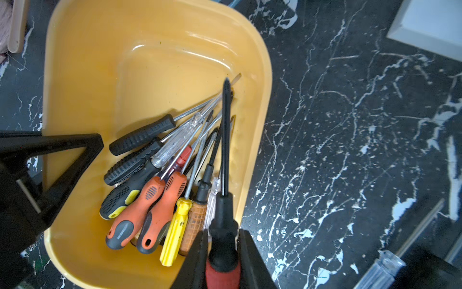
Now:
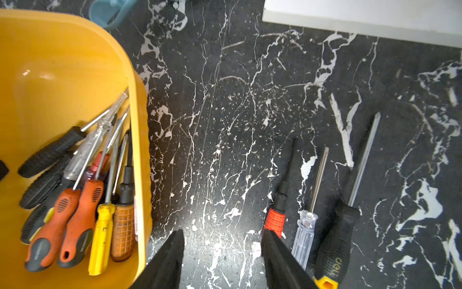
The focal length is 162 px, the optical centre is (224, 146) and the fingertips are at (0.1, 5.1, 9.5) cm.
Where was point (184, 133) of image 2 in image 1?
[268, 140]
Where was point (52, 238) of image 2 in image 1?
[136, 222]
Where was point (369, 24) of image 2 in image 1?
out of view
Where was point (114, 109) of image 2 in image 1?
[212, 105]
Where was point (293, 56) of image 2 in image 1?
[415, 84]
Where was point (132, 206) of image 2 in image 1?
[206, 206]
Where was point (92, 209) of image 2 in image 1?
[174, 202]
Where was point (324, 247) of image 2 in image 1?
out of view
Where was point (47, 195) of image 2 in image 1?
[129, 176]
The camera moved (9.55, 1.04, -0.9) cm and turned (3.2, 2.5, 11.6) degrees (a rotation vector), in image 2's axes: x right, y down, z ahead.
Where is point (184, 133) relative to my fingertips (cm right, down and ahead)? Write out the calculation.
In image 1: (268, 140)
Lens distortion: small
Without the rotation = (268, 140) rotated by (-3.2, -2.5, -11.6) degrees = (259, 141)
Disparity in x = 259 - 184 = 75 px
Pixels from centre = 259 - 224 = 35 px
Depth = (focal length * move right - pixels from centre * move ahead) / disparity = (162 * 9.55 - 35 * (-0.9)) / 75 = (1547.1 - (-31.5)) / 75 = 1578.6 / 75 = 21.0 cm
Right of the camera = (x - centre x) * depth / focal length = (184 - 224) * 21.0 / 162 = -5.2 cm
Down from the camera = (y - centre y) * depth / focal length = (133 - 146) * 21.0 / 162 = -1.7 cm
From the fingertips = (right, down, depth) - fingertips = (-5.2, -1.7, 21.0) - (0.1, 5.1, 9.5) = (-5.3, -6.8, 11.5) cm
Would closing now pinch that exact spot? no
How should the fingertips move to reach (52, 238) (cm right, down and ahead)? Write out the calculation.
In image 1: (136, 222)
Lens distortion: small
Without the rotation = (136, 222) rotated by (-3.2, -2.5, -11.6) degrees = (143, 253)
Disparity in x = 143 - 52 = 91 px
Pixels from centre = 143 - 224 = -81 px
Depth = (focal length * move right - pixels from centre * move ahead) / disparity = (162 * 9.55 - (-81) * (-0.9)) / 91 = (1547.1 - 72.9) / 91 = 1474.2 / 91 = 16.2 cm
Right of the camera ~ -17.3 cm
Down from the camera ~ 8.5 cm
From the fingertips = (right, down, depth) - fingertips = (-17.3, 8.5, 16.2) - (0.1, 5.1, 9.5) = (-17.4, 3.4, 6.7) cm
Would closing now pinch that exact spot? no
